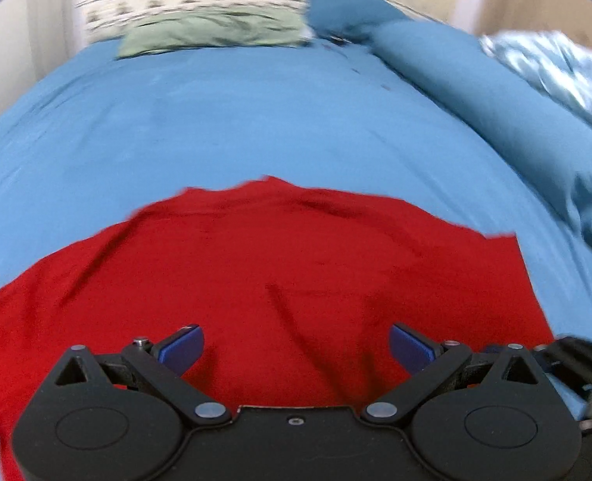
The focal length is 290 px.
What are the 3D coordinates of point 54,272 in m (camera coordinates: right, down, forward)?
(-0.220, 0.024, 0.193)

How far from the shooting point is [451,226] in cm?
29.4

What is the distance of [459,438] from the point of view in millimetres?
43

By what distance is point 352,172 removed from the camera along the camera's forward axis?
342mm

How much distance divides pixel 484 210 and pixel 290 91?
1.337 ft

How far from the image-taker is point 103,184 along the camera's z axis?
0.919 feet

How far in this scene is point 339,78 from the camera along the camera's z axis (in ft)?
2.036

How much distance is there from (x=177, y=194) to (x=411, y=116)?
0.471 m

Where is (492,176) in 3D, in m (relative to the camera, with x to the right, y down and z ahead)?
(0.329, -0.114, 0.396)

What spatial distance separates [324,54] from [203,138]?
680mm

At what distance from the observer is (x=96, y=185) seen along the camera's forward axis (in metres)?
0.278

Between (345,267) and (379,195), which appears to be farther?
(379,195)

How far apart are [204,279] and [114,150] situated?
263mm

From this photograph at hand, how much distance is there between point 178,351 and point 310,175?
261 mm

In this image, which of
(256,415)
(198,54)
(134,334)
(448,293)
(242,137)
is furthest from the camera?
(198,54)

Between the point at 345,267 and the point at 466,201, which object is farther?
the point at 466,201

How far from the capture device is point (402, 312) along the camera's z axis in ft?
0.702

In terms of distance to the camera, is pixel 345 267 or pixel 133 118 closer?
pixel 345 267

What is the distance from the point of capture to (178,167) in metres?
0.312

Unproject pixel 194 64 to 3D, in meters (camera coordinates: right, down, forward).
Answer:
(-0.260, -0.458, 0.611)

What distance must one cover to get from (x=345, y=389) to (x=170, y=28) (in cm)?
105.6

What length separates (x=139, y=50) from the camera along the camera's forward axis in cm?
67.9

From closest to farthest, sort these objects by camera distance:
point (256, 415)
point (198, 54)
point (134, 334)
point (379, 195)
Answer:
1. point (256, 415)
2. point (134, 334)
3. point (379, 195)
4. point (198, 54)
